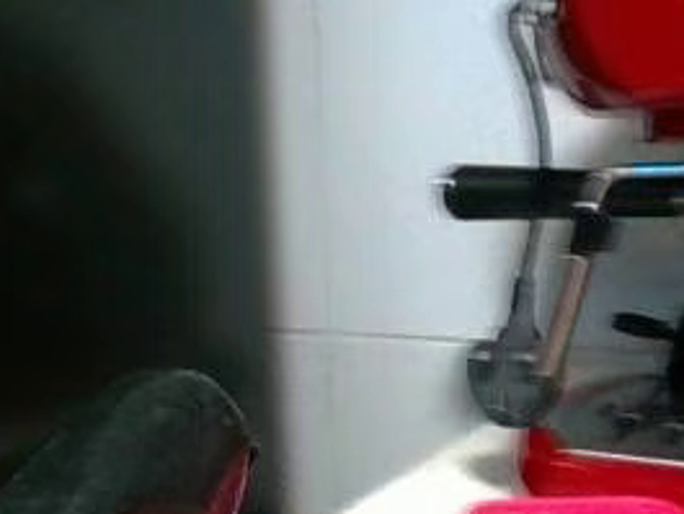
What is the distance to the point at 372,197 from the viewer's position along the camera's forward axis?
724 millimetres

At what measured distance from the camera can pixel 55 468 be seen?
77 mm

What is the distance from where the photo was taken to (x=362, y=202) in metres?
0.73

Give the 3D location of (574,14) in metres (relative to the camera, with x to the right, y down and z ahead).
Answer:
(0.093, -0.097, 0.419)

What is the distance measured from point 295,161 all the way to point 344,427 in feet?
0.63

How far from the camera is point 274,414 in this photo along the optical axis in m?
0.71

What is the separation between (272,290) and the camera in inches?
28.08

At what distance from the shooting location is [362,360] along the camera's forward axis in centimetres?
73.6

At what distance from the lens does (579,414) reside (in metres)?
0.50

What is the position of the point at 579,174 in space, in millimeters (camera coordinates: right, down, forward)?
(116, -41, 510)

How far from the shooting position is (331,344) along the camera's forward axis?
74.7 centimetres

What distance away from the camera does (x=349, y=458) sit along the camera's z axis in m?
0.75

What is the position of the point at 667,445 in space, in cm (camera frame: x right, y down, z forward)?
(14.3, 8.3, 44.5)
